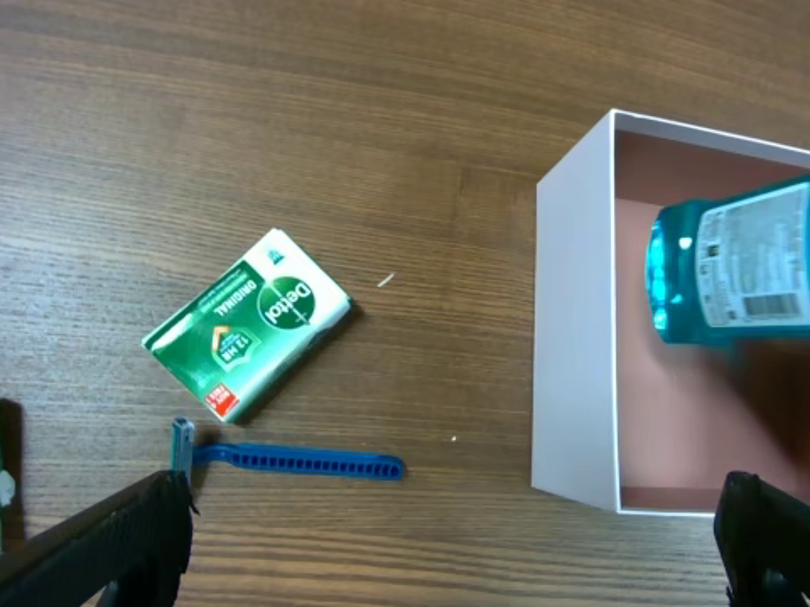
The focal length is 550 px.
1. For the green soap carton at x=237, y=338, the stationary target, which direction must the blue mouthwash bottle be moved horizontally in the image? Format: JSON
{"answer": "left"}
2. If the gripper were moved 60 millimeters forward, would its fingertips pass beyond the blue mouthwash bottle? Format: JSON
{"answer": false}
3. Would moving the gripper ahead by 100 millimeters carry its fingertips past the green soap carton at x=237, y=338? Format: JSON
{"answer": false}
